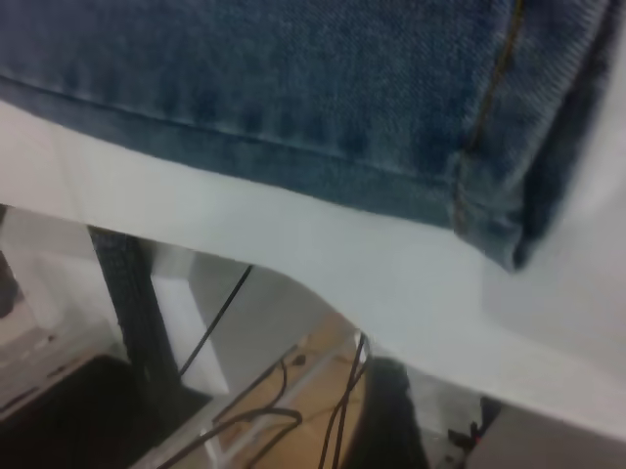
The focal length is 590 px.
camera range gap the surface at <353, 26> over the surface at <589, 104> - 2.1 cm
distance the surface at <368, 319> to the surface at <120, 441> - 105.7 cm
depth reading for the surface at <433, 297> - 17.5 cm
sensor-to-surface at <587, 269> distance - 14.1 cm
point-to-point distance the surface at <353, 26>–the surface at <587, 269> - 8.2 cm
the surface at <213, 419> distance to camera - 112.6 cm
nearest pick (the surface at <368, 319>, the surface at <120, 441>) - The surface at <368, 319>
